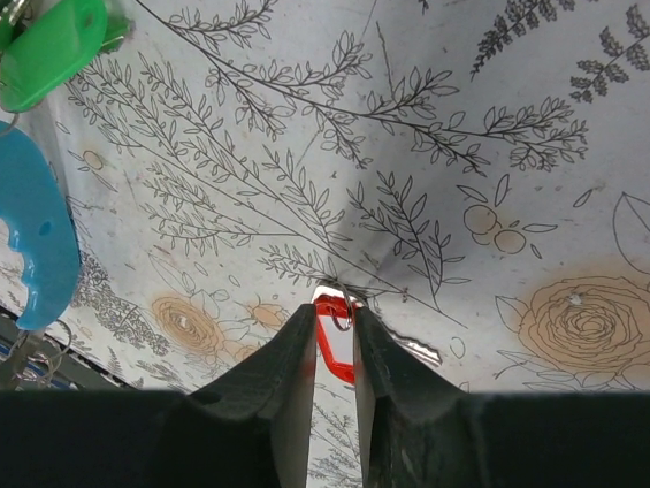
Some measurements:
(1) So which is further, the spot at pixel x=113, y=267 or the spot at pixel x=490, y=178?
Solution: spot at pixel x=113, y=267
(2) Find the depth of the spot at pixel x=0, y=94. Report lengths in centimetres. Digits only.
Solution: 14.3
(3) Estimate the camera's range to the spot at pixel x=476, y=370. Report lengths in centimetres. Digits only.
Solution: 15.9
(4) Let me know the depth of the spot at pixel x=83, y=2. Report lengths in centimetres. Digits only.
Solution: 12.5
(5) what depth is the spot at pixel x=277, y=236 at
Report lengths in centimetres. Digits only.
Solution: 15.7
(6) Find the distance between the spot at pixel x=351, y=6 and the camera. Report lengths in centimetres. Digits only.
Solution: 10.3
